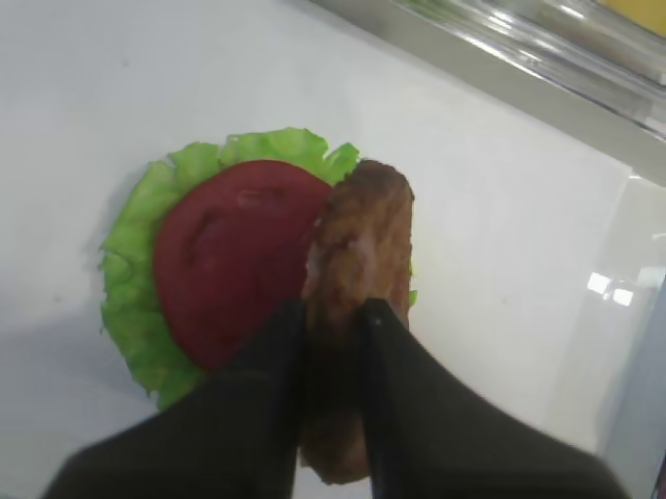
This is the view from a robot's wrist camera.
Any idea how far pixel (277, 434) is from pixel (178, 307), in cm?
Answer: 12.2 centimetres
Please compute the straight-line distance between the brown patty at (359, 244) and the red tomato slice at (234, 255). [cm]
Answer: 8.0 centimetres
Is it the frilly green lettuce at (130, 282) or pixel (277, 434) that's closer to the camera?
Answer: pixel (277, 434)
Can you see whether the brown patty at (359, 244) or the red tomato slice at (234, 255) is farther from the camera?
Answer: the red tomato slice
